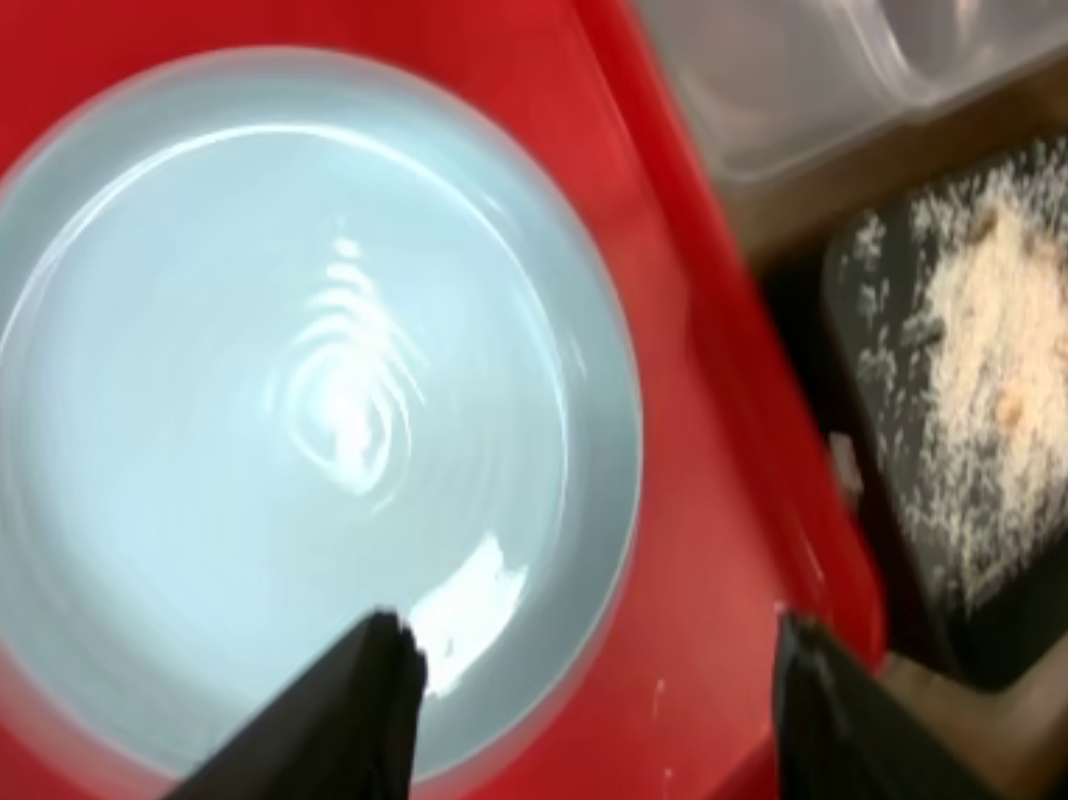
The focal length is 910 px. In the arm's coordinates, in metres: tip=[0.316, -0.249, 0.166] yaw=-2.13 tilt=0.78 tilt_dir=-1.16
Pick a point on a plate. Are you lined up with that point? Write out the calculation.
Plate: pixel (275, 418)
Spot straight below the gripper: (281, 550)
Error right in the picture: about -0.004 m
Error up in the picture: about 0.035 m
Picture right, in the arm's axes = (cos(yaw), sin(yaw)) = (cos(-2.13), sin(-2.13)) = (-0.531, -0.848)
Picture up, in the arm's axes = (-sin(yaw), cos(yaw)) = (0.848, -0.531)
Move = error right * picture right + error up * picture up = -0.004 * (-0.531, -0.848) + 0.035 * (0.848, -0.531) = (0.032, -0.015) m
New position = tip + move = (0.316, -0.249) + (0.032, -0.015) = (0.348, -0.264) m
Distance to move = sqrt(0.032^2 + (-0.015)^2) = 0.035 m
Lined up (within 0.02 m)? 0.035 >= 0.02, so no
